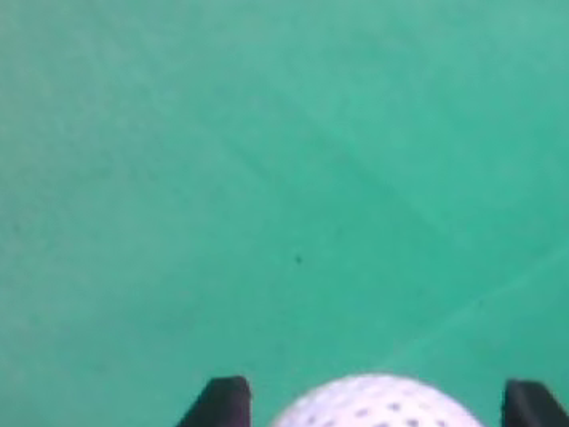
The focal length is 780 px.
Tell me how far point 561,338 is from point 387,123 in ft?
0.18

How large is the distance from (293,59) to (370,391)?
0.233 ft

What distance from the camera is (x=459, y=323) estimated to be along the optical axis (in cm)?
15.5

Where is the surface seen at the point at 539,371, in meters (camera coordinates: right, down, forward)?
(0.052, 0.032, 0.156)

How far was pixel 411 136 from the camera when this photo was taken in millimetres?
153

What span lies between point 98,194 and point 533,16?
90mm

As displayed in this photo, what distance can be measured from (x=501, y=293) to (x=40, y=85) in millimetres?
97

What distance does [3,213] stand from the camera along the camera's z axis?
0.505 feet

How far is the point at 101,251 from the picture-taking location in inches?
6.08

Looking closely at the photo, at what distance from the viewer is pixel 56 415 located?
0.514 ft

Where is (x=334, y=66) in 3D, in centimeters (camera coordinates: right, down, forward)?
(1.0, -2.8, 15.2)

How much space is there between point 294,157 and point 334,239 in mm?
18

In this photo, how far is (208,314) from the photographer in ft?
0.51

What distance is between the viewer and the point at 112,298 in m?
0.15

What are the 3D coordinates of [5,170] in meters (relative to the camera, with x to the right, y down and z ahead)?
(-0.051, -0.008, 0.153)

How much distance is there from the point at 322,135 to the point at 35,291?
0.06 m

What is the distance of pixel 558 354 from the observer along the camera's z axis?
0.16 metres

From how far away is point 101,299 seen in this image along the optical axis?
0.509 feet
